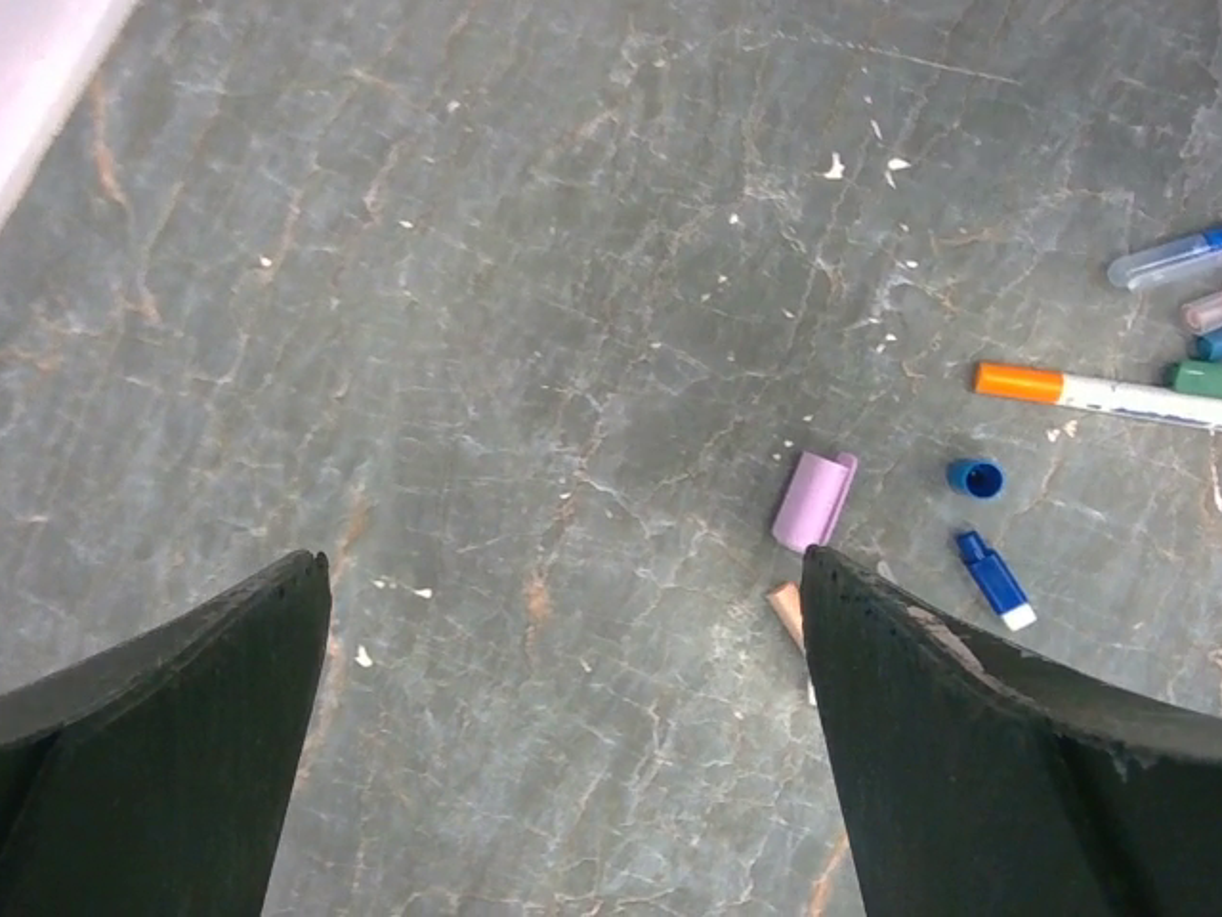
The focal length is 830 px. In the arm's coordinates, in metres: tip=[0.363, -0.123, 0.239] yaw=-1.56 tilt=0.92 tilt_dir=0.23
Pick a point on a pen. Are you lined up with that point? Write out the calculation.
Pen: pixel (1209, 249)
Spot straight below the gripper: (711, 505)
Error right in the image ≈ 0.189 m
Error up in the image ≈ 0.097 m
Image right, in the arm's axes = (cos(yaw), sin(yaw)) = (cos(-1.56), sin(-1.56)) = (0.011, -1.000)
Image up, in the arm's axes = (-sin(yaw), cos(yaw)) = (1.000, 0.011)
Move = error right * image right + error up * image up = 0.189 * (0.011, -1.000) + 0.097 * (1.000, 0.011) = (0.099, -0.188) m
New position = tip + move = (0.363, -0.123) + (0.099, -0.188) = (0.462, -0.311) m
Length of the move = sqrt(0.099^2 + (-0.188)^2) = 0.212 m
Lined up (within 0.02 m)? 0.212 >= 0.02, so no
